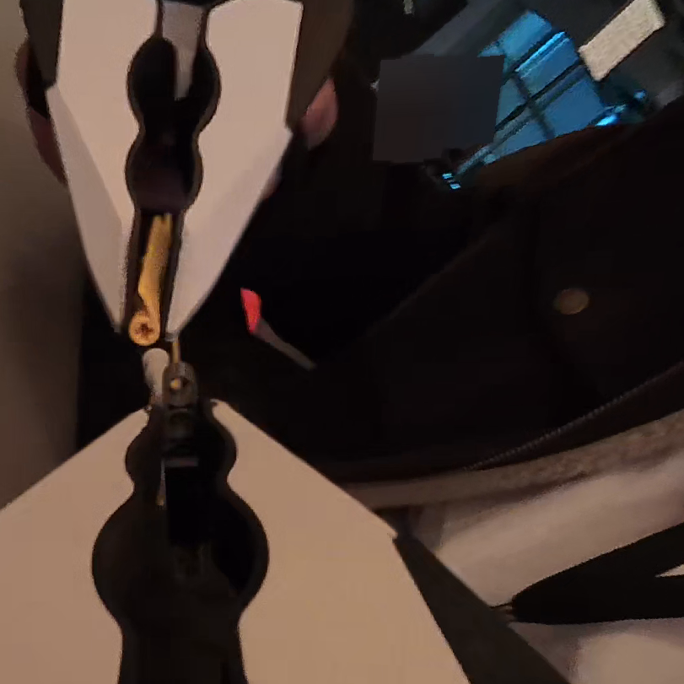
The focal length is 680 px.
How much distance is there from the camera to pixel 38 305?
0.284 metres

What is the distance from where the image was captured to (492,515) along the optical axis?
345 millimetres

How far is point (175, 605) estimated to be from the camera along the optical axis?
0.200 m

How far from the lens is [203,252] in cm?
17.5

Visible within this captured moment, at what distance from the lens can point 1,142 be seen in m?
0.353

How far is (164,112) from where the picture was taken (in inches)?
8.91

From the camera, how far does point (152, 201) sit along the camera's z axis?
25.1 cm
